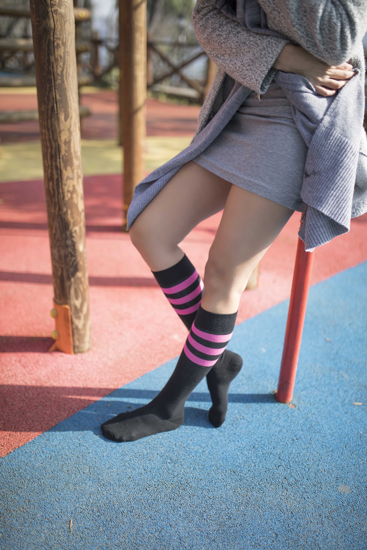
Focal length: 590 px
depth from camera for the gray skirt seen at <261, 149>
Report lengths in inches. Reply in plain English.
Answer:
In camera coordinates, the gray skirt seen at <261, 149> has a depth of 53.2 inches.
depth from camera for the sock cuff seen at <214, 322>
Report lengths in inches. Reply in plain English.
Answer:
In camera coordinates, the sock cuff seen at <214, 322> has a depth of 57.5 inches.
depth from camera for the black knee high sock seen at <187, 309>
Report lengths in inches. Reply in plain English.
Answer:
In camera coordinates, the black knee high sock seen at <187, 309> has a depth of 63.3 inches.
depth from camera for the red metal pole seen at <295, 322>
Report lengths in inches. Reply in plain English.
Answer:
In camera coordinates, the red metal pole seen at <295, 322> has a depth of 66.1 inches.
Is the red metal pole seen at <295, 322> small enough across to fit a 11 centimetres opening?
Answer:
yes
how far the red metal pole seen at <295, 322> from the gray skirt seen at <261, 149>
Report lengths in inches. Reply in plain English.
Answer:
The red metal pole seen at <295, 322> and the gray skirt seen at <261, 149> sit about 21.7 inches from each other.
